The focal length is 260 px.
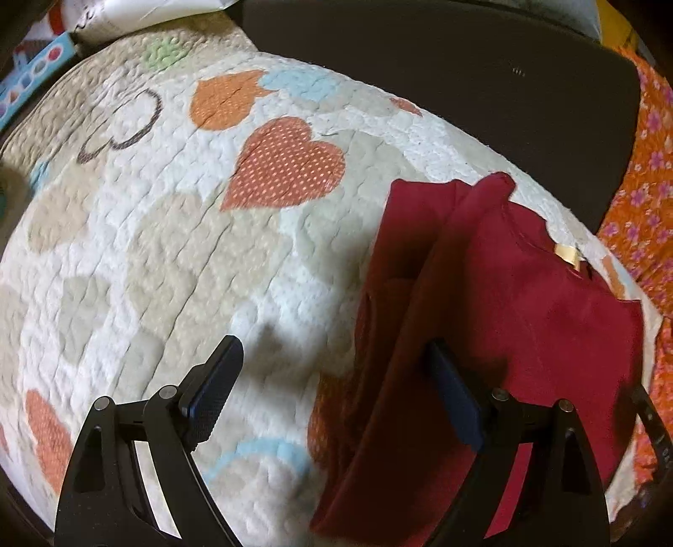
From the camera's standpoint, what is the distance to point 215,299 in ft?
0.473

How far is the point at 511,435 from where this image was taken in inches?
1.95

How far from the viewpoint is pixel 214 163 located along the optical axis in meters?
0.169

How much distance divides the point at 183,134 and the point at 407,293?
0.713 ft

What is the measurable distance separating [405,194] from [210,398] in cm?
15.0

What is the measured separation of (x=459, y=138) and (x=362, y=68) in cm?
15.2

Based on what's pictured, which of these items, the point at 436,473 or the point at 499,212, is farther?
the point at 499,212

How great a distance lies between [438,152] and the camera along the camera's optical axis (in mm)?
205

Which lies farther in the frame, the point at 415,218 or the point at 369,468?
the point at 415,218

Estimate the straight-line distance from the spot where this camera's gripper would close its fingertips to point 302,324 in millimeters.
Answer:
26

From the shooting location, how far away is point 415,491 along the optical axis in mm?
95

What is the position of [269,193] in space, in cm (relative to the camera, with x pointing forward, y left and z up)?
(16.9, 4.4, 5.7)

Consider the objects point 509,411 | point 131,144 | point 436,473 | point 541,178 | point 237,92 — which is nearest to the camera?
point 509,411

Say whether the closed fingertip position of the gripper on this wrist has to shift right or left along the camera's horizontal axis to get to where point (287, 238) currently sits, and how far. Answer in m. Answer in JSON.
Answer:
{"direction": "left", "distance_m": 0.029}

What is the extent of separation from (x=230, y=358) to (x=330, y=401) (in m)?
0.068

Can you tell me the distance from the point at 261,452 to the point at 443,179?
239mm

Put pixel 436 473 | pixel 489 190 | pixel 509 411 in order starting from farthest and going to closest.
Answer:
pixel 489 190, pixel 436 473, pixel 509 411

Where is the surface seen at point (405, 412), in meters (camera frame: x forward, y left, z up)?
(0.106, -0.034, -0.064)

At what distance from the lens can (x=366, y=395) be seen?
0.114 meters

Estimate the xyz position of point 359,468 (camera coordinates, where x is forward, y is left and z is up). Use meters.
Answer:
(0.098, -0.012, -0.091)

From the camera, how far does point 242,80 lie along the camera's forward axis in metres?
0.205

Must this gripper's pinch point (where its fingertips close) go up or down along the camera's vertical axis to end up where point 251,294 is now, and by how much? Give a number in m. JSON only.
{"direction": "up", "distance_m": 0.024}

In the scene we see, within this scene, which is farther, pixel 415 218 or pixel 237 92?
pixel 237 92

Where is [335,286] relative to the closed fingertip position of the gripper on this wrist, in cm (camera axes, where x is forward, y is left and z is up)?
(2.7, -0.1, 2.8)

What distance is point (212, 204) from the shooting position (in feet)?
0.527

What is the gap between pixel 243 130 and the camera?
7.14 inches

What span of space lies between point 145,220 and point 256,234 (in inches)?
3.48
